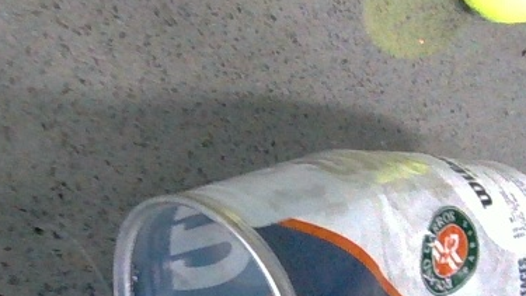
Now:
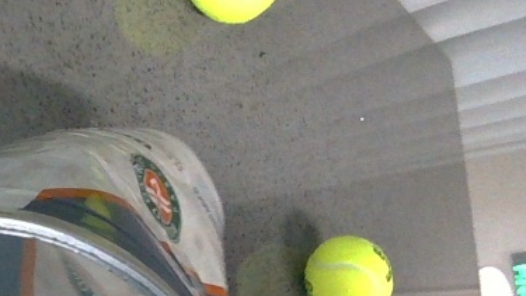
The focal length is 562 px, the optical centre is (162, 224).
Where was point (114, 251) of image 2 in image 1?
moved
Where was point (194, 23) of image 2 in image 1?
[464, 24]
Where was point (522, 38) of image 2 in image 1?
out of view
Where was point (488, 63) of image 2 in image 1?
out of view
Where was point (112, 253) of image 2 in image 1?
moved
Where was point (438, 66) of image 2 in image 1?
out of view
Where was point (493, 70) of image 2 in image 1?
out of view
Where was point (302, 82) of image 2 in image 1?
out of view
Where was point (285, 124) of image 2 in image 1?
out of view
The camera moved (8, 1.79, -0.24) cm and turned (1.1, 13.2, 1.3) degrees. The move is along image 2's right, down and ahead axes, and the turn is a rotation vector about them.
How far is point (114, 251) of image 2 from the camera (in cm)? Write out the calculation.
Same point in image 1: it moved, so can't triangulate
Depth by eye ≈ 7.4 cm
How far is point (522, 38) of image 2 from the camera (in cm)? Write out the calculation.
Same point in image 1: out of view, so can't triangulate
Depth by eye ≈ 81.6 cm
